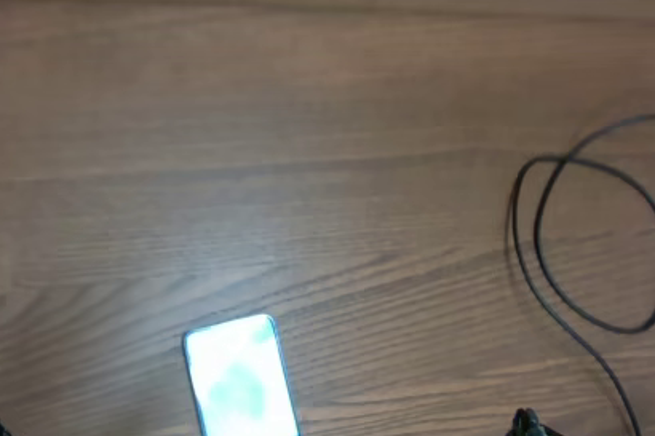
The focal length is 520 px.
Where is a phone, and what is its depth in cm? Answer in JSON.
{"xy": [232, 348], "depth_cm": 41.8}
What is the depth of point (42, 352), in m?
0.39
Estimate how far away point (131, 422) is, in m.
0.40
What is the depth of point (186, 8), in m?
0.48
